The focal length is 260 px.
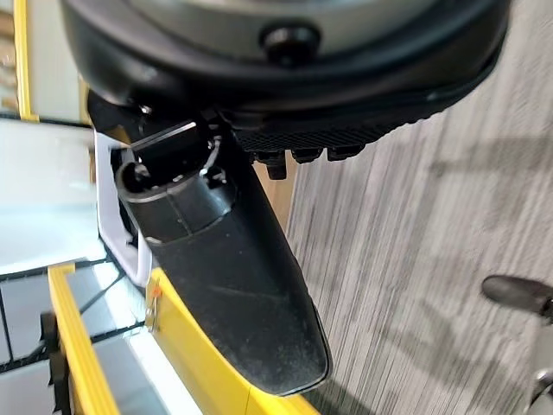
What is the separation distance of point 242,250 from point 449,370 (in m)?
0.746

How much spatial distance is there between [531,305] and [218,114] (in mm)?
661

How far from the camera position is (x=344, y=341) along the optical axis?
788 mm

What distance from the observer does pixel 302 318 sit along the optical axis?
88 mm

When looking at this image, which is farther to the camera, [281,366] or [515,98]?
[515,98]

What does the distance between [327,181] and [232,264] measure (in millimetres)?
735

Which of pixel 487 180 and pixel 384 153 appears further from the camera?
pixel 384 153

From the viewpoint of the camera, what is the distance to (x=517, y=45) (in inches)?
18.52

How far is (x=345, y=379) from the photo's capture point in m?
0.799

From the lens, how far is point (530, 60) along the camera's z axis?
1.512ft

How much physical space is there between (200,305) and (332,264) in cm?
75.1

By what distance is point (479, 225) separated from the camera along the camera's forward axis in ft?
1.765

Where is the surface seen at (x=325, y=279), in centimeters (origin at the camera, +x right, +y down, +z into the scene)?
(15.5, 19.8, 81.8)

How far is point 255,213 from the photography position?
76 mm

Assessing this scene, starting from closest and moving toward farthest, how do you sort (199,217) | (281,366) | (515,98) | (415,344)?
(199,217) → (281,366) → (515,98) → (415,344)

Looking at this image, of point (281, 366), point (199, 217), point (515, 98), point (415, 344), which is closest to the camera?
point (199, 217)

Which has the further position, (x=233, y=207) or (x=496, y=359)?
(x=496, y=359)

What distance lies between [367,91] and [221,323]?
7.4cm

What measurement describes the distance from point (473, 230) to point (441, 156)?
0.561 ft

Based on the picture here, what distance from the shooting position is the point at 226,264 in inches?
2.92

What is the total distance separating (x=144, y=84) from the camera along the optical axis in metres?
0.053

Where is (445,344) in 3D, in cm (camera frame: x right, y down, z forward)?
(38.9, 29.4, 60.0)

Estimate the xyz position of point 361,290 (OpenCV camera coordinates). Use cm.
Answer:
(24.1, 20.9, 73.4)
